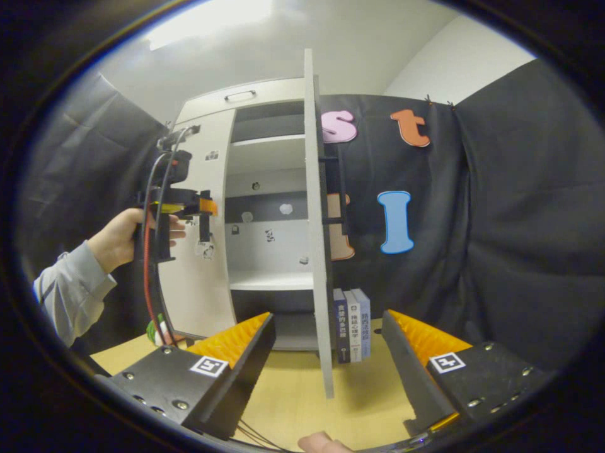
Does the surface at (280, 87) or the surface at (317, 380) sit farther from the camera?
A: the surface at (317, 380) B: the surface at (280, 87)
B
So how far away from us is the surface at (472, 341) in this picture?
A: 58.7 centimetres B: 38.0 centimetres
A
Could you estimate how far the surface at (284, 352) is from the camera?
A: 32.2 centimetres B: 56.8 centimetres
B
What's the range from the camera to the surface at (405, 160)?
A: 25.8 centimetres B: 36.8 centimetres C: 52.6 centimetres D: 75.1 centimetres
D
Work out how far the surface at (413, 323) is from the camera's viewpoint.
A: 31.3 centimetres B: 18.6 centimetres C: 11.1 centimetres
C
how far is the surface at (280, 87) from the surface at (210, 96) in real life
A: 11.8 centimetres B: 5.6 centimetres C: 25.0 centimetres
C
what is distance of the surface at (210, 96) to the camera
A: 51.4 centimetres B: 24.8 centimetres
A
